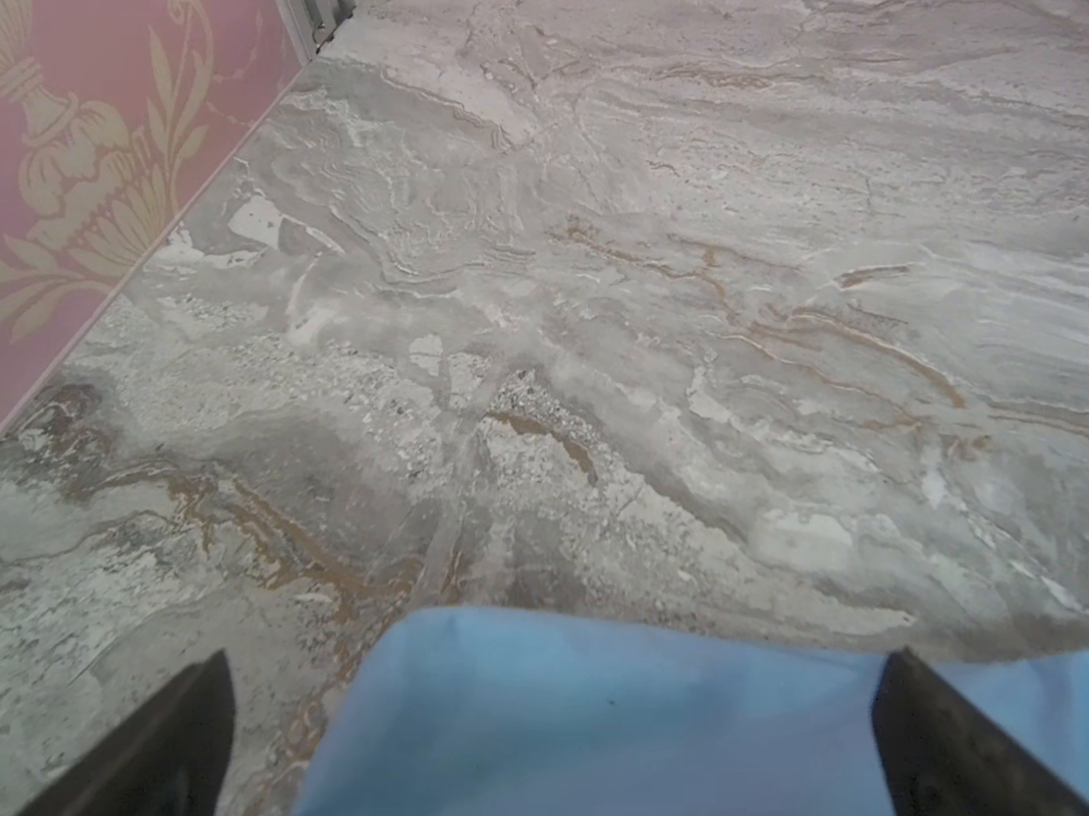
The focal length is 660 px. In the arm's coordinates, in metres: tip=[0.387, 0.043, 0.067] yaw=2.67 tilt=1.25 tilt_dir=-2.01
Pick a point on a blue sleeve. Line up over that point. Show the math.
Blue sleeve: at (634, 777)
Going straight down, the gripper lands at: (571, 760)
Gap right in the picture: about 0.012 m
Gap up in the picture: about -0.003 m
Picture right, in the arm's axes = (cos(yaw), sin(yaw)) = (cos(2.67), sin(2.67)) = (-0.891, 0.454)
Picture up, in the arm's axes = (-sin(yaw), cos(yaw)) = (-0.454, -0.891)
Move = gap right * picture right + gap up * picture up = 0.012 * (-0.891, 0.454) + (-0.003) * (-0.454, -0.891) = (-0.009, 0.008) m
New position = tip + move = (0.387, 0.043) + (-0.009, 0.008) = (0.378, 0.051) m
Length of the move = sqrt((-0.009)^2 + 0.008^2) = 0.012 m
Lined up to begin with (within 0.02 m)? 0.012 < 0.02, so yes
